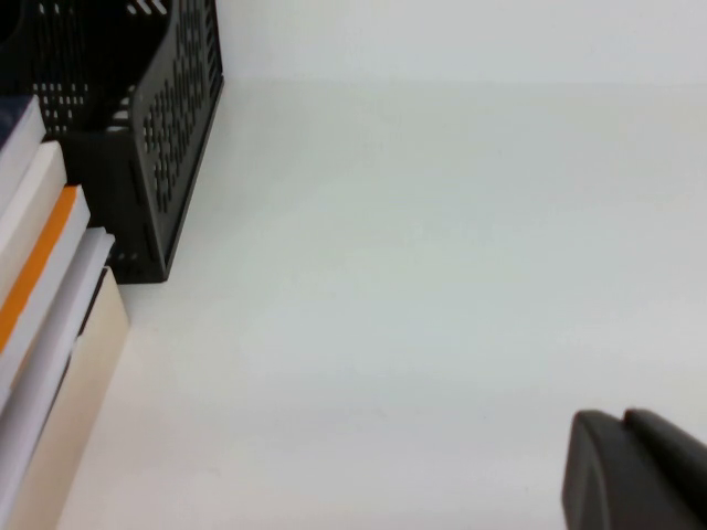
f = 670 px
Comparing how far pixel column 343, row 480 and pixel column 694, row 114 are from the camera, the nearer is pixel column 343, row 480.
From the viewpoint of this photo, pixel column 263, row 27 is 0.543 metres away.
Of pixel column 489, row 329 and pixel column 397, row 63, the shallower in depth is pixel column 489, row 329.
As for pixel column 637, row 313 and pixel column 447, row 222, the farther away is pixel column 447, row 222.
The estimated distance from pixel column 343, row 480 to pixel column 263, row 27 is 0.394 metres.
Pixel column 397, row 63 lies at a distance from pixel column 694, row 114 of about 0.241 metres.
